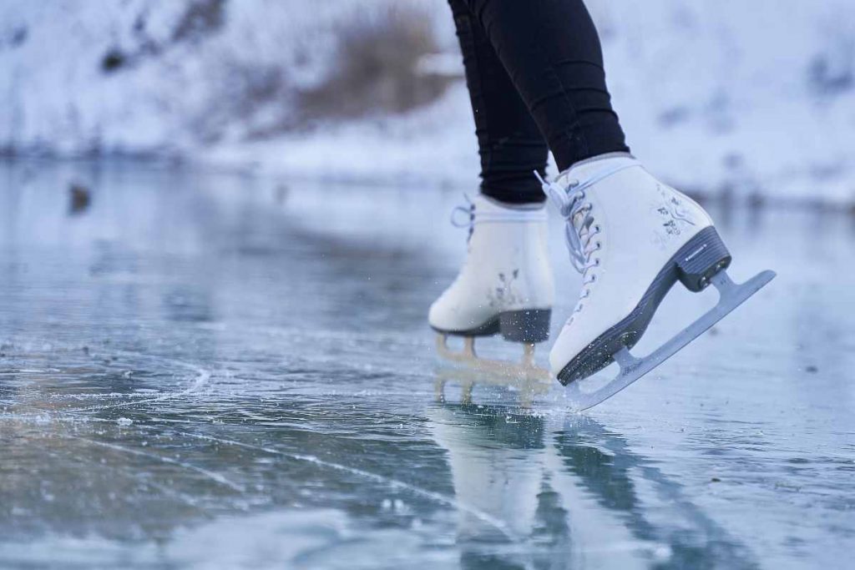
[request] Need the closer of point (x=109, y=474) and point (x=659, y=229) to the camera.
[reply] point (x=109, y=474)
[request] Which is at a greater distance from the camera, point (x=512, y=130) or point (x=674, y=248)?
[reply] point (x=512, y=130)
[request] Range to the skate blade @ (x=673, y=345)? Say it as you would aloud.
[reply] two hundred thirty-six centimetres
[request] What's the length of the vector from the skate blade @ (x=673, y=345) to the white leather boot @ (x=626, y=255)? Say it as you would aloud.
[reply] twelve centimetres
[request] How far from the camera would you say the white leather boot @ (x=626, y=255) is? Say it as you would aloud.
[reply] two hundred thirty-nine centimetres
[request] Tell me how far it is between point (x=659, y=229) and point (x=512, y=130). Say it as you would aloud.
[reply] forty-five centimetres
